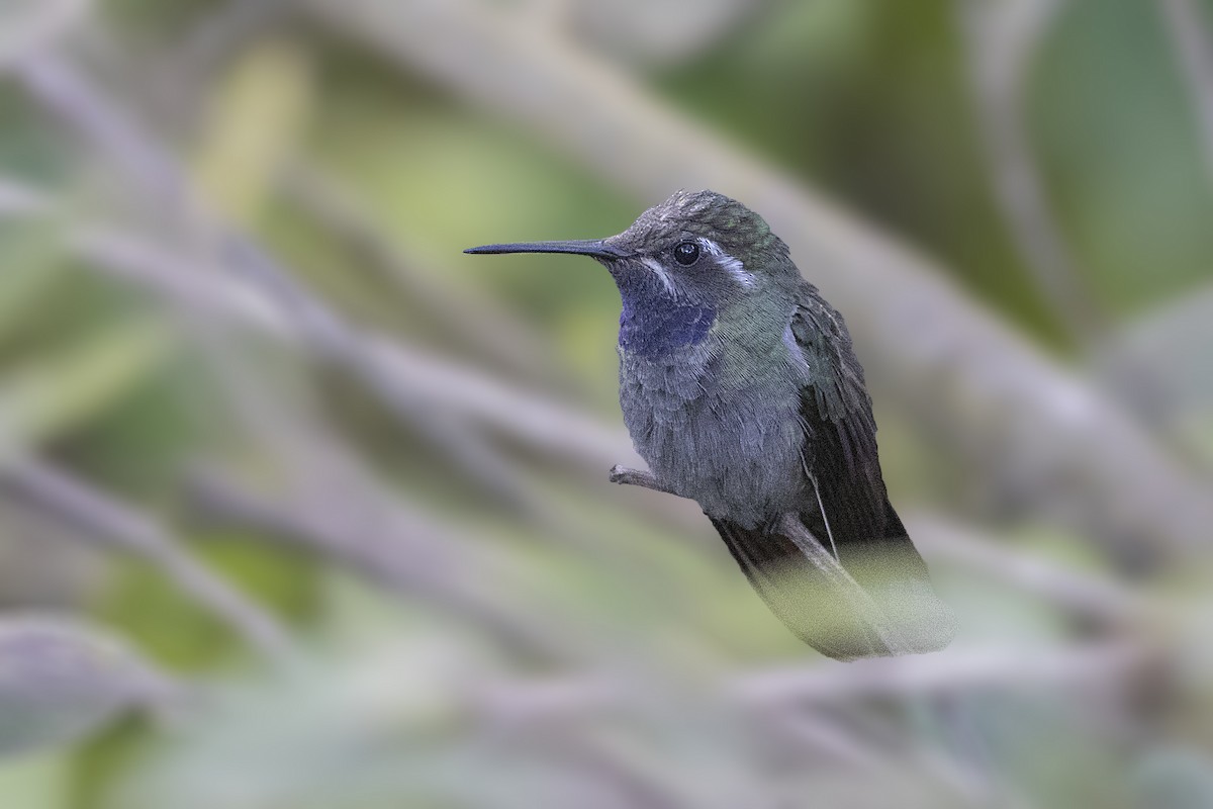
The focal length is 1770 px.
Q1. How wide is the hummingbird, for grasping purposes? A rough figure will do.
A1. about 4 cm

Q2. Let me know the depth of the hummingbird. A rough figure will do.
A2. about 27 cm

